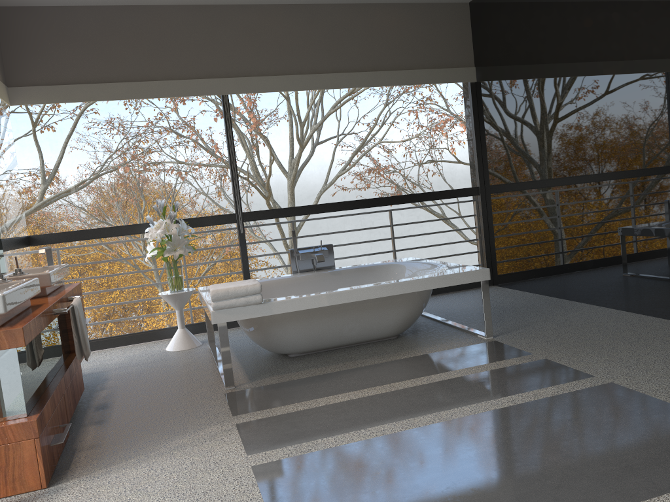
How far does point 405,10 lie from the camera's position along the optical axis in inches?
230

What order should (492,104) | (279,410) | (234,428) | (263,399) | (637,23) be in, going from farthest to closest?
(492,104) > (637,23) > (263,399) > (279,410) > (234,428)

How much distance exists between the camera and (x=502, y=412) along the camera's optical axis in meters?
2.79

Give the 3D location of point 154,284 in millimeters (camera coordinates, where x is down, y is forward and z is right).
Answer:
(578, 8636, -2683)

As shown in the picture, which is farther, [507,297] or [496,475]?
[507,297]

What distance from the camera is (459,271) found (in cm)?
410

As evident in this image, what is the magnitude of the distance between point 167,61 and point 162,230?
1.61 meters

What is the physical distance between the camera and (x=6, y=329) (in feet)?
7.95

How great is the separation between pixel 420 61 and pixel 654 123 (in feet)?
8.34

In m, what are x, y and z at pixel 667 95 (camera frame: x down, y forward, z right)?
(-1.01, 3.90, 2.23)

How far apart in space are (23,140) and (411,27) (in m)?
4.81

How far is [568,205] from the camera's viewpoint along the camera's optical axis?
196 inches

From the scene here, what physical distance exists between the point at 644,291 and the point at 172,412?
3422 millimetres

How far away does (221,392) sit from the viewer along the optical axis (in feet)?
11.7

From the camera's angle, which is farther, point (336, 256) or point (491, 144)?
point (336, 256)

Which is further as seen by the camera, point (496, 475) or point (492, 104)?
point (492, 104)

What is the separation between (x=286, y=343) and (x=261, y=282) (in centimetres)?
88

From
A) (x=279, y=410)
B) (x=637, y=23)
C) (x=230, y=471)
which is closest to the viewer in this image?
(x=230, y=471)

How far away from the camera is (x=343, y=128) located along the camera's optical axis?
298 inches

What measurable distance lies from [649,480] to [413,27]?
4.91 m

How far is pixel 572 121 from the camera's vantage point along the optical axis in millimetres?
4797

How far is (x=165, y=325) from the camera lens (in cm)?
3687

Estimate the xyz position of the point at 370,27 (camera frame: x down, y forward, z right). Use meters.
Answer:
(-2.16, 5.75, 0.35)
